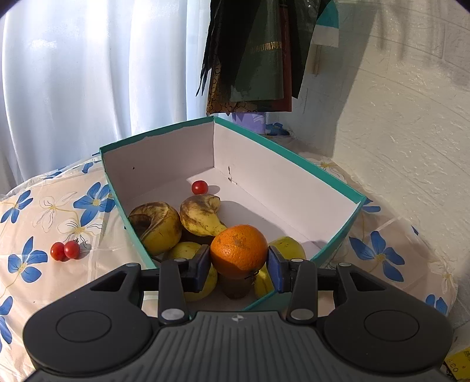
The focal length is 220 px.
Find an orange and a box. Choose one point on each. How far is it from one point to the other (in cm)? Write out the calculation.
Orange: at (238, 249), depth ≈ 12.0 cm
Box: at (266, 187), depth ≈ 33.5 cm
Difference across the image ≈ 6.3 cm
Depth difference = 33.5 - 12.0 = 21.5 cm
Distance = √(difference across the image² + depth difference²) = √(6.3² + 21.5²) = 22.4 cm
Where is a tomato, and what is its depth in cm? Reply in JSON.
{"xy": [58, 254], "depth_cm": 22.5}
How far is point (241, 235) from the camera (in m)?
0.127
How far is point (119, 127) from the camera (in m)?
0.491
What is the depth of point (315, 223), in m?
0.280
